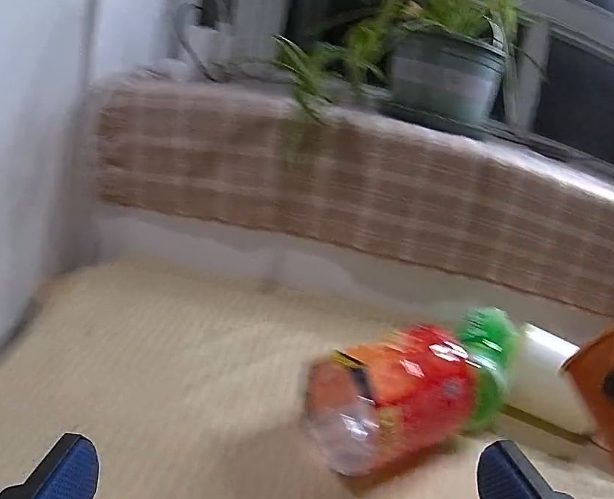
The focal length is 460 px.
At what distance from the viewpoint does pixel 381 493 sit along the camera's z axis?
26.3 cm

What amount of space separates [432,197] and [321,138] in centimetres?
12.2

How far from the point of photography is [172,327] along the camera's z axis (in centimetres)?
39.2

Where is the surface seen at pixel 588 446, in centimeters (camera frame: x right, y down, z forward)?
(26.0, 16.7, 32.8)

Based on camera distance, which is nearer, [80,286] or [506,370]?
[506,370]

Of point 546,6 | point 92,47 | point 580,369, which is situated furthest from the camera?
point 546,6

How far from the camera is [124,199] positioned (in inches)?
18.90

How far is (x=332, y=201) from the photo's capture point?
1.498 ft

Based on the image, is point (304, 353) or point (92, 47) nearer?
point (304, 353)

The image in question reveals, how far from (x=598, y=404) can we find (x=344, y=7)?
1144 millimetres

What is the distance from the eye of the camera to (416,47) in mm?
493

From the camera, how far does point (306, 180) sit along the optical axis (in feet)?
1.485

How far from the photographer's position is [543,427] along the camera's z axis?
347mm

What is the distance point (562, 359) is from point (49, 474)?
375 mm

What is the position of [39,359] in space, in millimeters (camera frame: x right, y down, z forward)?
(-217, 83, 318)

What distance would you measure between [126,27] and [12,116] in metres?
0.211

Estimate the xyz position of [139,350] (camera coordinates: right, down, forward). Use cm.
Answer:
(-13.8, 8.1, 35.3)

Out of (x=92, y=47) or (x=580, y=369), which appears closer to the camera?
(x=580, y=369)

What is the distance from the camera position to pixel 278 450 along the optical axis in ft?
0.933

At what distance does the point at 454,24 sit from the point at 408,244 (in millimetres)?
268

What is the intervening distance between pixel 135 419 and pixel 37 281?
0.795 ft

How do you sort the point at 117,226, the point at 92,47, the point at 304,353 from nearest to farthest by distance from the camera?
the point at 304,353 → the point at 92,47 → the point at 117,226

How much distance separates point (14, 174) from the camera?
364 millimetres
